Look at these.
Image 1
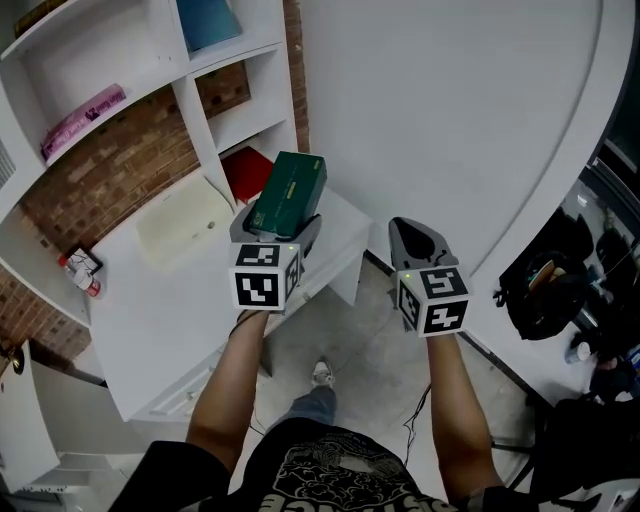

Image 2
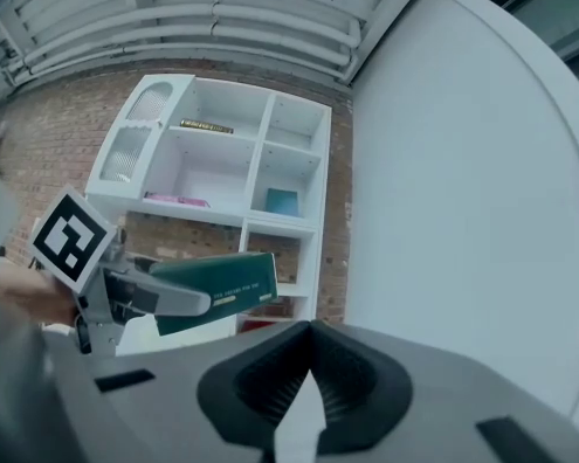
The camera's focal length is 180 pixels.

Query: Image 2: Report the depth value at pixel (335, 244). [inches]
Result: about 40.3 inches
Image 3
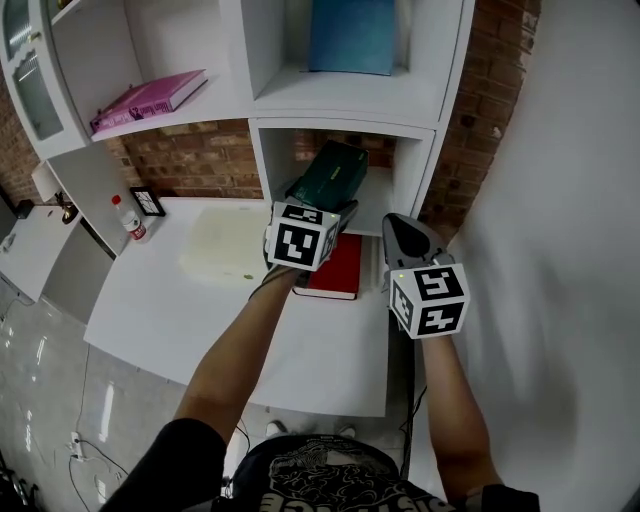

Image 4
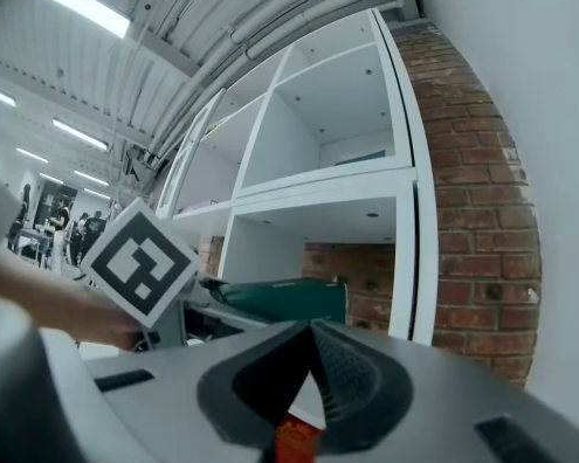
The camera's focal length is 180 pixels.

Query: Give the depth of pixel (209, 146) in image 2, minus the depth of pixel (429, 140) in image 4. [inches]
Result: 13.8 inches
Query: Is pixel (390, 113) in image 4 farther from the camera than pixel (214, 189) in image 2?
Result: no
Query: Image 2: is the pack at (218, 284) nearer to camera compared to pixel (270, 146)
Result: yes
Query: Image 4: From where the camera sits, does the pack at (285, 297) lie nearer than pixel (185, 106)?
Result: yes
